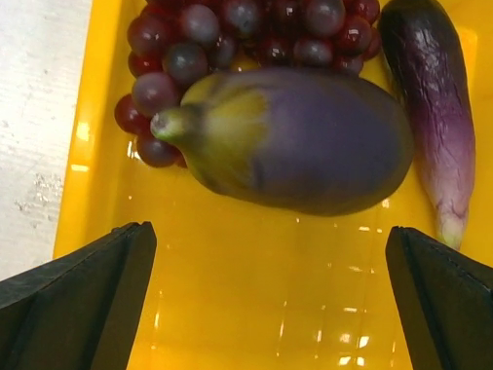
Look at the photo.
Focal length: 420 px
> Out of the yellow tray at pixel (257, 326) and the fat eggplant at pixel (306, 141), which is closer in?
the fat eggplant
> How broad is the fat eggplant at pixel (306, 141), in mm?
56 millimeters
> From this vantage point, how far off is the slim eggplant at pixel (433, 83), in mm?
240 millimeters
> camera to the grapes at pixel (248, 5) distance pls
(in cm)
19.7 centimeters
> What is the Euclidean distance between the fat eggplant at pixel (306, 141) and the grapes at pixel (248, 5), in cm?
8.3 centimeters
